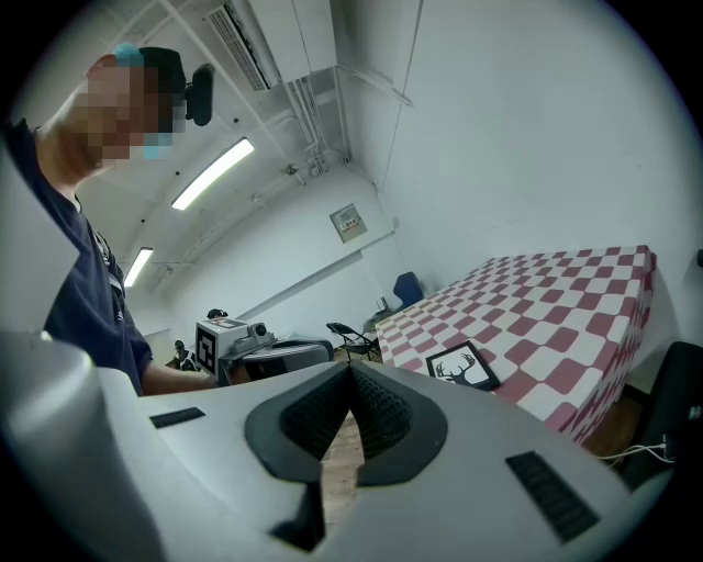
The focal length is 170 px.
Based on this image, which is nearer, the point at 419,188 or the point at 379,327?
the point at 379,327

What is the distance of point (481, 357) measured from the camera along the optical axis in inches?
13.84

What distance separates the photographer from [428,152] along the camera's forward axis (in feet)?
3.421

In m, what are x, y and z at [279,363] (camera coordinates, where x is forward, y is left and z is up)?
(0.166, 0.080, -0.096)

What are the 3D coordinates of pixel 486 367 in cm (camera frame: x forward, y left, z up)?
(31.4, -33.3, -21.9)

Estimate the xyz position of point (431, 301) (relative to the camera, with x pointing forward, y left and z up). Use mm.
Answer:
(960, -493, -141)

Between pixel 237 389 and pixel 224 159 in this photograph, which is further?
pixel 224 159

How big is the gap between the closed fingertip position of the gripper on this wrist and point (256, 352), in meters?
0.142

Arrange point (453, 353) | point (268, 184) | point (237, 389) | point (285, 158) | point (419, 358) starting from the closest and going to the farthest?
point (237, 389), point (453, 353), point (419, 358), point (285, 158), point (268, 184)

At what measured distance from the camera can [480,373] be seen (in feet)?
1.008

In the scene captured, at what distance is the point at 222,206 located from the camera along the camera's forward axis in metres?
2.386

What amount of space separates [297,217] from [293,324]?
1925 mm

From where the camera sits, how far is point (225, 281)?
9.523 feet

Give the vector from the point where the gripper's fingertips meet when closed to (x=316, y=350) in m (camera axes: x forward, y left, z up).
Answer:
(0.066, 0.030, -0.026)

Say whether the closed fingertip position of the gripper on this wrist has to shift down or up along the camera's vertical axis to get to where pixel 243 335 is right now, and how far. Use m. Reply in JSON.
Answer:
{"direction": "down", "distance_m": 0.028}

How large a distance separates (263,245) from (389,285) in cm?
238.9

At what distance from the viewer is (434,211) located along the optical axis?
1449 millimetres

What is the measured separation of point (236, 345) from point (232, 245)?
3544mm

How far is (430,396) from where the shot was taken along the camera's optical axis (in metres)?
0.066

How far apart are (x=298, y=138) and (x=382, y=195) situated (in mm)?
1574

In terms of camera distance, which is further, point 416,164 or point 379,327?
point 416,164

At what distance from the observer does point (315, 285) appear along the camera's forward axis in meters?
2.838

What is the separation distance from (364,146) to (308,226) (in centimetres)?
156.5

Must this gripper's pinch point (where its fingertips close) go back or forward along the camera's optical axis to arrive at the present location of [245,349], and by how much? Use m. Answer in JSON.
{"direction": "forward", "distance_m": 0.081}

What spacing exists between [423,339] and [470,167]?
3.445ft

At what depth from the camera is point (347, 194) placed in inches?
106.96

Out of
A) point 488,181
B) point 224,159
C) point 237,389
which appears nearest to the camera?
point 237,389
